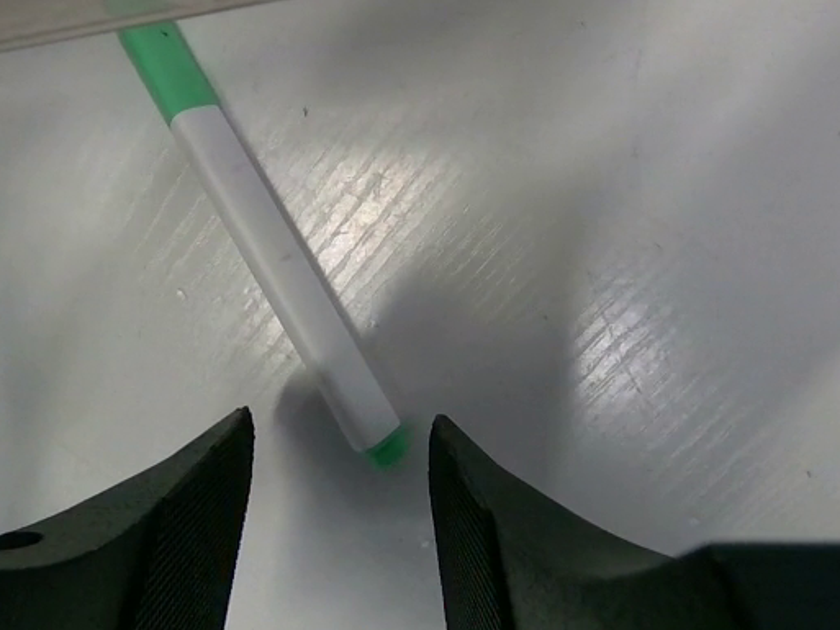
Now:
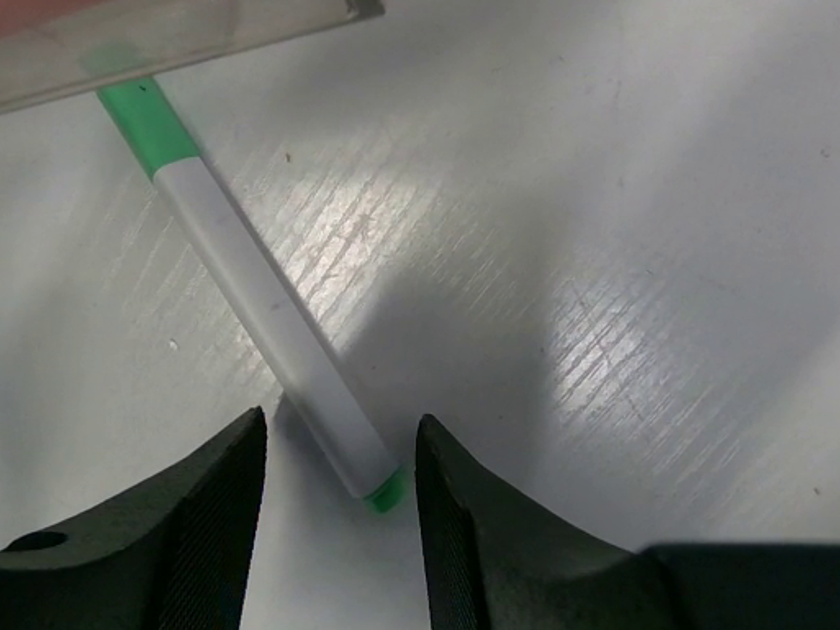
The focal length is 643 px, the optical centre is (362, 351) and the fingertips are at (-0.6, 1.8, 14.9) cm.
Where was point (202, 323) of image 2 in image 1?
[210, 273]
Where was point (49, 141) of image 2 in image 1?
[70, 83]
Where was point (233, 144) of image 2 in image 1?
[251, 97]
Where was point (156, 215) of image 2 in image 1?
[172, 162]
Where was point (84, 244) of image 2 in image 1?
[99, 188]
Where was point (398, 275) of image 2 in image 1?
[408, 236]
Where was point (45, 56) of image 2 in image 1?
out of view
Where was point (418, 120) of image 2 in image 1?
[436, 81]
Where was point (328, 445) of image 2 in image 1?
[336, 405]
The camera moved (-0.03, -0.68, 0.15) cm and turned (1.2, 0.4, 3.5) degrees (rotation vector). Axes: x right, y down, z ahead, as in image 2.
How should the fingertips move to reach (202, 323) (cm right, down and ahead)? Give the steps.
Same point in image 1: (210, 273)
Lens distortion: small
Corrected for the turn = (210, 273) rotated by (-1.2, -0.4, -3.5) degrees = (202, 296)
Parallax in y = 296 − 323 = -27 px
Pixels from centre = 296 − 351 = -55 px
Depth = (focal length × move down − pixels from centre × move ahead) / parallax = (643 × (-0.68) − (-55) × 0.15) / (-27) = (-437.24 − (-8.25)) / (-27) = -428.99 / (-27) = 15.9 cm
Right of the camera = (x − centre x) × depth / focal length = (202 − 362) × 15.9 / 643 = -4.0 cm
Down from the camera = (y − centre y) × depth / focal length = (323 − 351) × 15.9 / 643 = -0.7 cm
Offset = (right, down, depth) − fingertips = (-4.0, -0.7, 15.9) − (-0.6, 1.8, 14.9) = (-3.4, -2.5, 1.0) cm
Would closing now pinch that exact spot? no
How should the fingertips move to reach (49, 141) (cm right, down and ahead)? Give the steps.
Same point in image 1: (70, 83)
Lens distortion: small
Corrected for the turn = (70, 83) rotated by (-1.2, -0.4, -3.5) degrees = (52, 116)
Parallax in y = 116 − 141 = -25 px
Pixels from centre = 116 − 351 = -235 px
Depth = (focal length × move down − pixels from centre × move ahead) / parallax = (643 × (-0.68) − (-235) × 0.15) / (-25) = (-437.24 − (-35.25)) / (-25) = -401.99 / (-25) = 16.1 cm
Right of the camera = (x − centre x) × depth / focal length = (49 − 362) × 16.1 / 643 = -7.8 cm
Down from the camera = (y − centre y) × depth / focal length = (141 − 351) × 16.1 / 643 = -5.3 cm
Offset = (right, down, depth) − fingertips = (-7.8, -5.3, 16.1) − (-0.6, 1.8, 14.9) = (-7.2, -7.1, 1.2) cm
Would closing now pinch that exact spot? no
